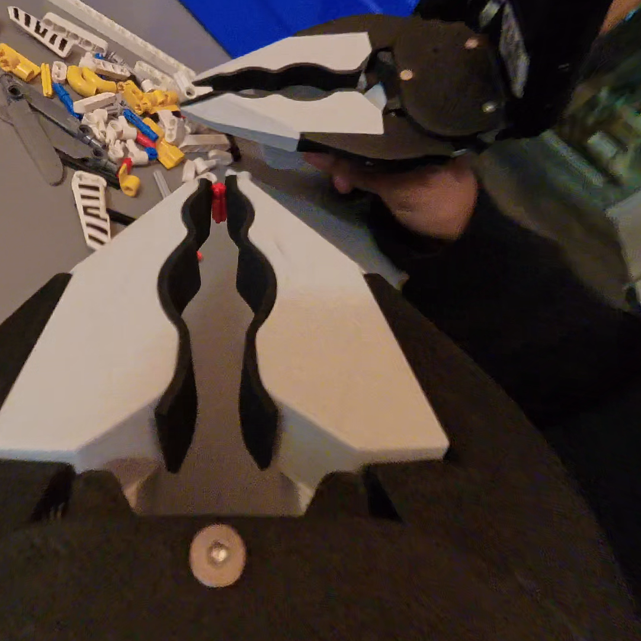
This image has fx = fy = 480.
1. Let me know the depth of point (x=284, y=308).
~89 millimetres
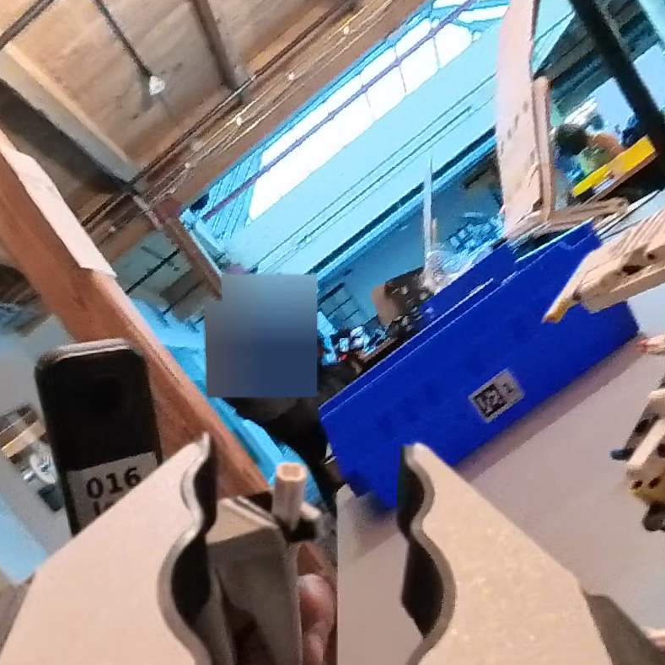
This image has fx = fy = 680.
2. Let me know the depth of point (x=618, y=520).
~307 millimetres
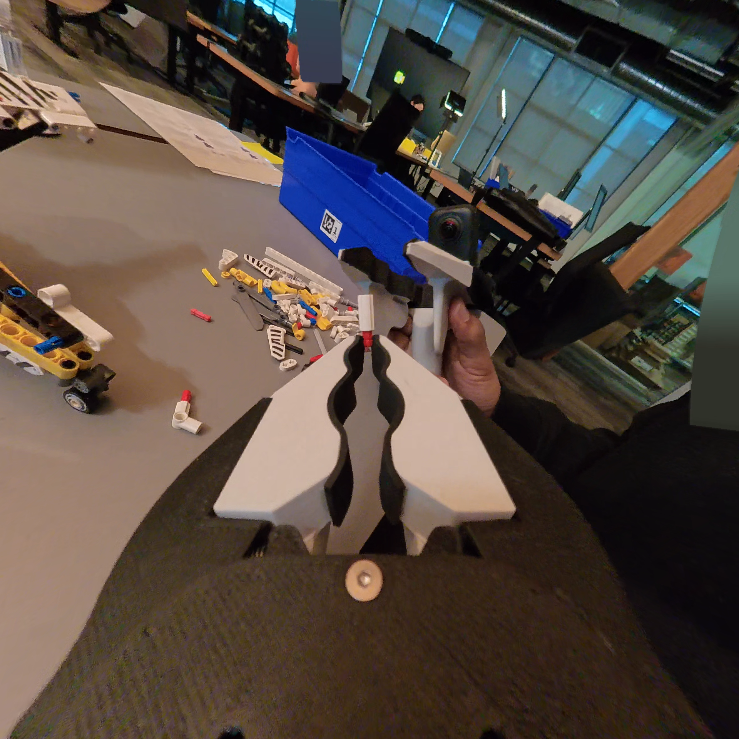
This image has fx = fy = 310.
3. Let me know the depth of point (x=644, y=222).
~4394 millimetres
